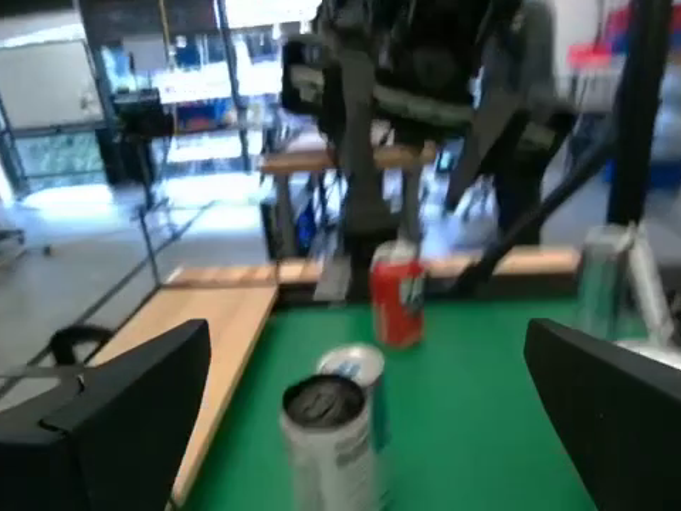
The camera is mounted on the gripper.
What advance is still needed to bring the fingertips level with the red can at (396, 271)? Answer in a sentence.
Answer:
Along the tool axis, the red can at (396, 271) sits beyond the tool tip by 40 cm.
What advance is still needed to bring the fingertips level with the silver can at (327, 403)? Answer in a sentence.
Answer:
Along the tool axis, the silver can at (327, 403) sits beyond the tool tip by 14 cm.
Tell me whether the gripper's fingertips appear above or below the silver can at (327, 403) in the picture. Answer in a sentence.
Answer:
The gripper's fingertips appear above the silver can at (327, 403) in the picture.
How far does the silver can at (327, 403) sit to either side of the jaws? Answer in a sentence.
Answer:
Lining my fingers up with the silver can at (327, 403) takes a sideways move of 1 cm left.
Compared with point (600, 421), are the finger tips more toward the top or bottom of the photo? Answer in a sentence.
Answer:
The finger tips are nearer the top of the photo than point (600, 421).
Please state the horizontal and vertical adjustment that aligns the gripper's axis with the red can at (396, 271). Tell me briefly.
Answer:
Move 7 cm right and 14 cm down.
